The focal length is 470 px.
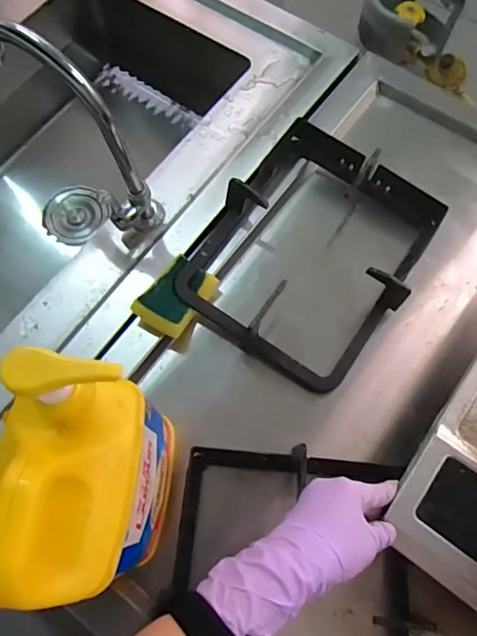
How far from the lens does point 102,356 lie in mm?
535

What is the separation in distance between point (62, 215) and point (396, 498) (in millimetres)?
697

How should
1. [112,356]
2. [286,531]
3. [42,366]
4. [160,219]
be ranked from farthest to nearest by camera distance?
1. [160,219]
2. [112,356]
3. [286,531]
4. [42,366]

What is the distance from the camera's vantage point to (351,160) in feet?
1.97

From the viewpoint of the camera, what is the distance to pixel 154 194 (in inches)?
24.58

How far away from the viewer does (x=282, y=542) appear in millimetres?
317

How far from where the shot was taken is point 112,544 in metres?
0.30

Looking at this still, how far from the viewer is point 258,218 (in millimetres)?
614

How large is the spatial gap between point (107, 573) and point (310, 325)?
0.40 metres

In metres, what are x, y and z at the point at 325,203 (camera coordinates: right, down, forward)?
(0.125, -0.163, 0.676)

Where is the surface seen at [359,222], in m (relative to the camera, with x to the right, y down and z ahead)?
(0.166, -0.129, 0.640)

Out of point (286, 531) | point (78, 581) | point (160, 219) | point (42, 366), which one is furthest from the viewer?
point (160, 219)

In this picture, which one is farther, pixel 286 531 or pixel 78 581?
pixel 286 531

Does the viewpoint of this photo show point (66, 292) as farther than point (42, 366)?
Yes

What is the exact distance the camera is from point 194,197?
624mm

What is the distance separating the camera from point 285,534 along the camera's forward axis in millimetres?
330

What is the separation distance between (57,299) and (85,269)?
0.05m

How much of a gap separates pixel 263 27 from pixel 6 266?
0.56 metres

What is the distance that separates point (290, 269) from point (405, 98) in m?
0.31

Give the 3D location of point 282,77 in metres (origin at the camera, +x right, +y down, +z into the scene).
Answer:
(0.065, -0.352, 0.698)

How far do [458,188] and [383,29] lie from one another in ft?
1.63

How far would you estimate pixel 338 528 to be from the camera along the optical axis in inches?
13.32

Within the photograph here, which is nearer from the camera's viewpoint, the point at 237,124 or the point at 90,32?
the point at 237,124
